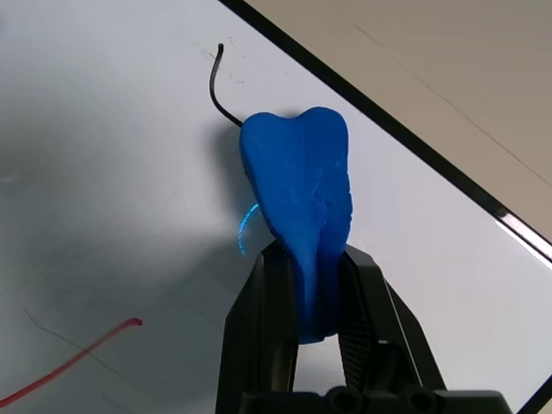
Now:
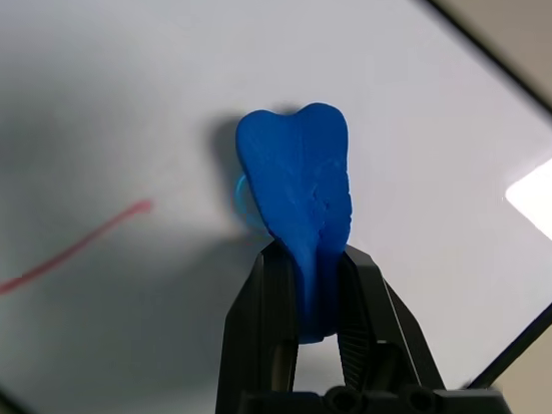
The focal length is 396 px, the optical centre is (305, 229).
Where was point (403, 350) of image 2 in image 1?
on the gripper
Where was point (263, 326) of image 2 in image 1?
on the gripper
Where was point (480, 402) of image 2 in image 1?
on the gripper
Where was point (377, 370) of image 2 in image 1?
on the gripper
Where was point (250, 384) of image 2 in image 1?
on the gripper
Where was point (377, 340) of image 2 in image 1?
on the gripper
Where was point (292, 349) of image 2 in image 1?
on the gripper
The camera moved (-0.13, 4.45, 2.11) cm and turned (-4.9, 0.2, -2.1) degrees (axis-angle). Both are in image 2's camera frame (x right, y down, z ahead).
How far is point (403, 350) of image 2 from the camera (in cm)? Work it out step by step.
Match in image 1: it moves with the camera, so can't triangulate
Depth ~ 8.7 cm
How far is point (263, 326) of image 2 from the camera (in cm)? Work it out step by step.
Match in image 1: it moves with the camera, so can't triangulate
Depth ~ 8.8 cm
